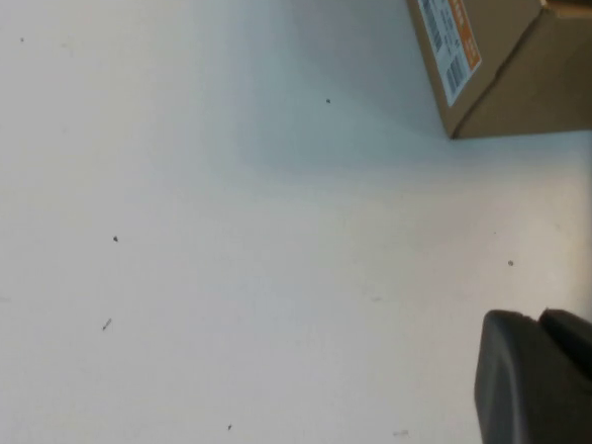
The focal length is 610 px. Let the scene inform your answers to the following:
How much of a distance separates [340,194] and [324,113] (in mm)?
61

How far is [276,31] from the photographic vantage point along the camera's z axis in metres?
0.43

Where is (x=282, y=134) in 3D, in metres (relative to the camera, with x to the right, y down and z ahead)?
(-0.009, -0.057, 0.401)

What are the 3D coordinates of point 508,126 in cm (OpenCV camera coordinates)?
(14.0, -6.3, 40.8)

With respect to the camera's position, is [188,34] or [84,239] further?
[188,34]

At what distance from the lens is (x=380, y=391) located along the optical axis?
341 mm

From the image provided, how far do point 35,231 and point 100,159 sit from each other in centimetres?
5.7

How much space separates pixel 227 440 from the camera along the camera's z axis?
1.046ft

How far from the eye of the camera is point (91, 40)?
0.41 metres

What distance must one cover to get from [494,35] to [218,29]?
185mm

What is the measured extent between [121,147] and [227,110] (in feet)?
0.23

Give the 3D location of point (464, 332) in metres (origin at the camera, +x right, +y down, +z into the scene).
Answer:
(0.100, 0.065, 0.363)

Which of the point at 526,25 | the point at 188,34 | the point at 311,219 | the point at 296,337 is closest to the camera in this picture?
the point at 526,25

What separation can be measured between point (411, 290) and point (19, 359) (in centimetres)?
22.1

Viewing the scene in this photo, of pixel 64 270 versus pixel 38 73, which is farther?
pixel 38 73

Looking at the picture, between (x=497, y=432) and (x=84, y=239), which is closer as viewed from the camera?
(x=497, y=432)

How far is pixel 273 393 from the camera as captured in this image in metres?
0.33

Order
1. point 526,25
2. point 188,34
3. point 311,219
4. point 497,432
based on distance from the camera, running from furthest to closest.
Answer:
point 188,34 → point 311,219 → point 526,25 → point 497,432

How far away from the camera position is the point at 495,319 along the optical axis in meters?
0.11

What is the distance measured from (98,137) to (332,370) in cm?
20.0

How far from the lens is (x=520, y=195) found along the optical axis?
1.340 feet

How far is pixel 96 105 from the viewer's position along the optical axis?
388 mm

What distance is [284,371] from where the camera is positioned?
1.109ft
